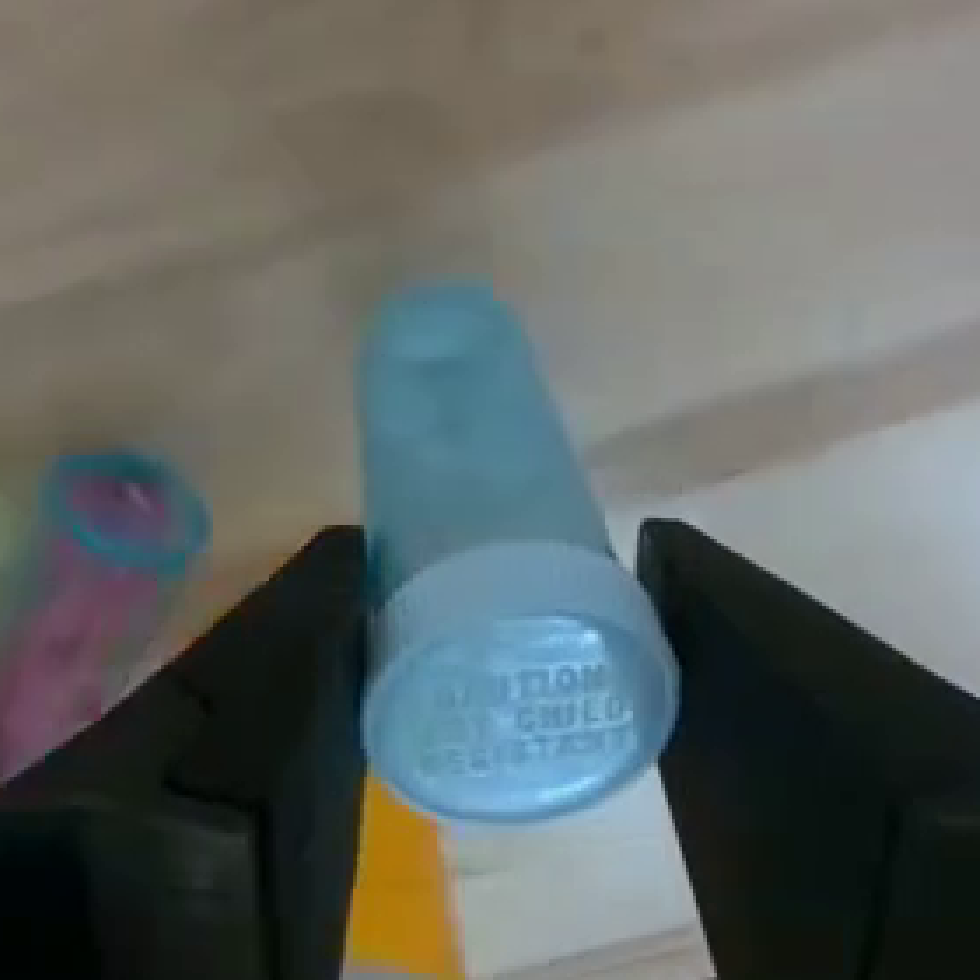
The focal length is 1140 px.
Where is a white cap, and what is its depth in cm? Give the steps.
Position in the image: (516, 719)
Edges: (519, 544), (519, 820)
Apparent size = 820 − 544 = 276 px
Actual size ≈ 2.2 cm
Distance from the camera = focal length × actual size / apparent size = 1140 × 2.2 / 276 = 9.1 cm
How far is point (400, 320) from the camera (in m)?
0.142
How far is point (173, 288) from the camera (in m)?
0.146
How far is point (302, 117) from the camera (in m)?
0.136
